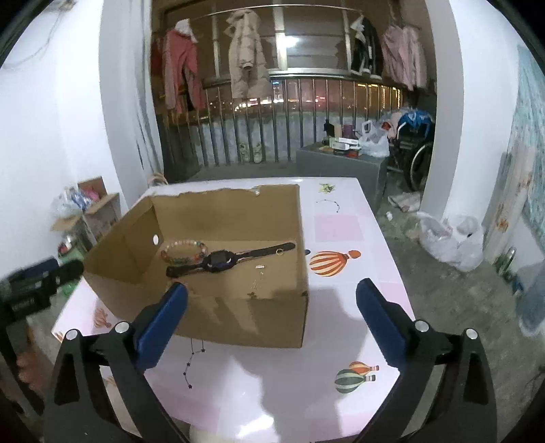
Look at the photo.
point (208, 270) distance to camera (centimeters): 33.5
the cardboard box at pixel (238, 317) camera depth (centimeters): 18.1
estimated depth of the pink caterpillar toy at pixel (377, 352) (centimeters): Not visible
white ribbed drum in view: No
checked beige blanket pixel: Not in the image
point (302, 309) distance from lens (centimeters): 16.6
